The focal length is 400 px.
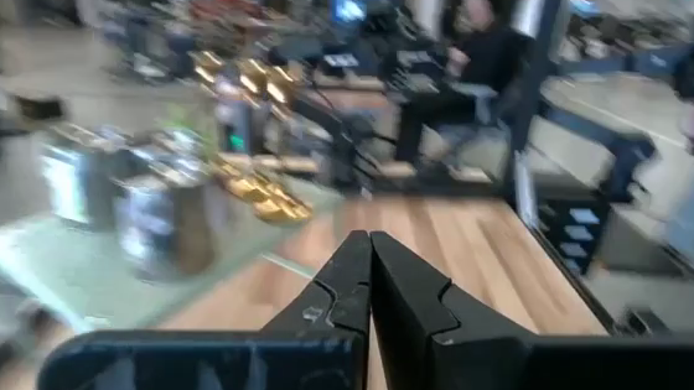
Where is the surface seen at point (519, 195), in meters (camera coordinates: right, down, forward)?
(0.360, 0.000, 0.848)

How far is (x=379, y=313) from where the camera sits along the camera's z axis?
0.093 m

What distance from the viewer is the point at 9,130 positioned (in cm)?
352.0

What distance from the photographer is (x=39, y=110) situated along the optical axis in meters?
3.712

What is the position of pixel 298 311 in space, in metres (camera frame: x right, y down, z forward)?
(-0.008, 0.019, 0.066)

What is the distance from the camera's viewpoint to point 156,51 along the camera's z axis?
487.2 cm

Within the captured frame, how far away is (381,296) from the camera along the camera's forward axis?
0.091 meters

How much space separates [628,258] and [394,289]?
2854mm

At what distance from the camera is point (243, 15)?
4611mm

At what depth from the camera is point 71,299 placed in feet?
1.078

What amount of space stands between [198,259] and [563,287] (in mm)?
551

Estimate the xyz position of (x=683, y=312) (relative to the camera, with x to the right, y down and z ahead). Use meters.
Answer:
(1.618, 0.567, 1.975)

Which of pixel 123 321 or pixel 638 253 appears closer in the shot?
pixel 123 321

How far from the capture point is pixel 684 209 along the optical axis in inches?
96.45

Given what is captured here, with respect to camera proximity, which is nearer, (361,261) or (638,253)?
(361,261)

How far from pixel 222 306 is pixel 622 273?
2.420m

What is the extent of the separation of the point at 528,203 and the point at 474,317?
0.840 m

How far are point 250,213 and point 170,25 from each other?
203.72 inches

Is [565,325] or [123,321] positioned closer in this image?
[123,321]

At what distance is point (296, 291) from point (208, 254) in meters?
0.235

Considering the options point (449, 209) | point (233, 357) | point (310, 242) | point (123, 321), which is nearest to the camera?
point (233, 357)

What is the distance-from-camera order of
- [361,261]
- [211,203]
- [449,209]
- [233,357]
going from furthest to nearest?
[449,209]
[211,203]
[361,261]
[233,357]

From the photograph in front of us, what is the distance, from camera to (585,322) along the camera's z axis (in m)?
0.564
